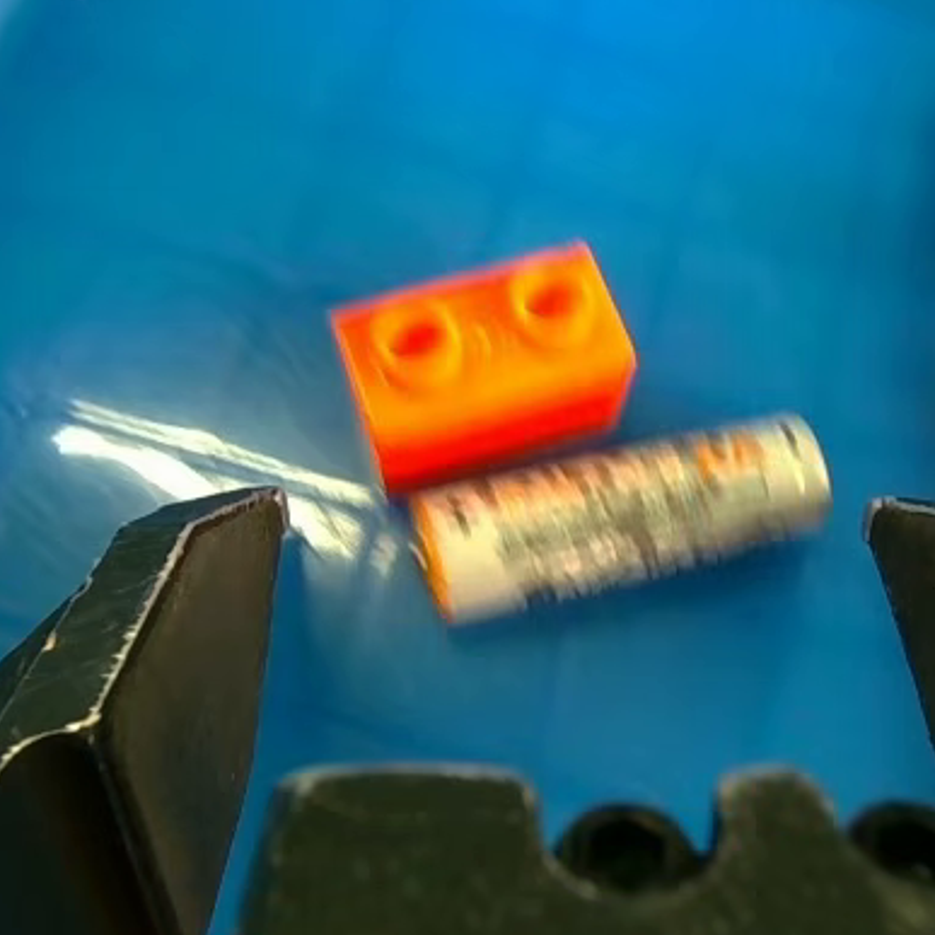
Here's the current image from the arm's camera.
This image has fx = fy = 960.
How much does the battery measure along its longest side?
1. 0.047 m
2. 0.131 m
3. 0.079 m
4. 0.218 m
1. 0.047 m
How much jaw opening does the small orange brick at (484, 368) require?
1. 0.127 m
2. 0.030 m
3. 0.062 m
2. 0.030 m
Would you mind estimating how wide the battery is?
0.015 m.
